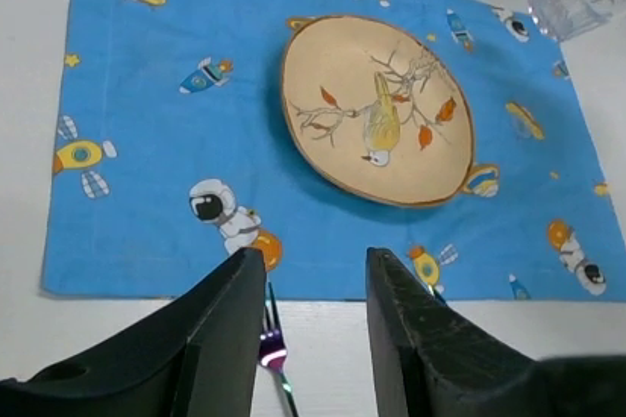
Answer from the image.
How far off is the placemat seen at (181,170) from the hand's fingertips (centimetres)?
Approximately 31.5 cm.
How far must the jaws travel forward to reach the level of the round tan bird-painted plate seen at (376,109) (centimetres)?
Approximately 32.1 cm.
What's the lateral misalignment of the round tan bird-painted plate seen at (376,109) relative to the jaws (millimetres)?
Right 45 mm.
